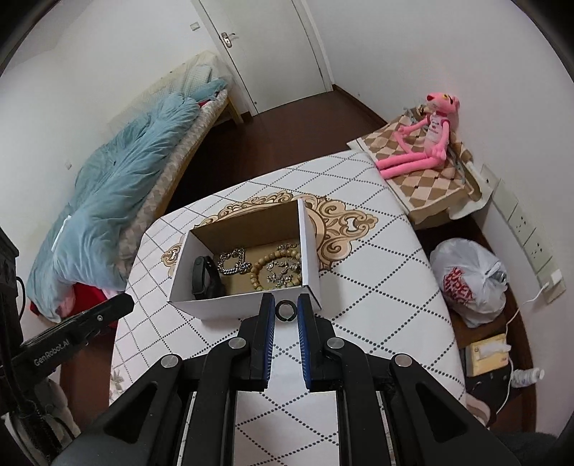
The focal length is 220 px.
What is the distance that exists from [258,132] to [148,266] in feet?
5.620

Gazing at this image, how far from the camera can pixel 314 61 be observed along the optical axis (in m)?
1.660

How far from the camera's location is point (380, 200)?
0.314 metres

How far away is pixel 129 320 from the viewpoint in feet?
1.152

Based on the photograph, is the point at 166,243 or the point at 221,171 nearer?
the point at 166,243

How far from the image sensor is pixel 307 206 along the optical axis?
0.362 metres

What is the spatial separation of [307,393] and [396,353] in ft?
0.341

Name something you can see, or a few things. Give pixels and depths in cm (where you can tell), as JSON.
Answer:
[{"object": "box", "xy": [251, 305], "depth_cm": 23.9}, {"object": "dark ring", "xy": [285, 310]}]

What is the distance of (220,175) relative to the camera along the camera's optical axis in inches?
58.71

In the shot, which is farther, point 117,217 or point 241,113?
point 241,113

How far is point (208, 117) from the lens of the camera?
1252mm

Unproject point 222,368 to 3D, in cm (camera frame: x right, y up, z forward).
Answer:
(-2.1, -4.1, 6.3)

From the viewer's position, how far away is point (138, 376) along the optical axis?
268 mm

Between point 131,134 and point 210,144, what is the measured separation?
2.767 ft

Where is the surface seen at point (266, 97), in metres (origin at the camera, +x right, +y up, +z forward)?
(-0.203, 1.563, 1.987)

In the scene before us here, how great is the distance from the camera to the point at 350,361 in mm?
68

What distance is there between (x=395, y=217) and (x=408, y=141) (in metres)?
0.621

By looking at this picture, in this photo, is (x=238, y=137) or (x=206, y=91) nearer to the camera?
(x=206, y=91)
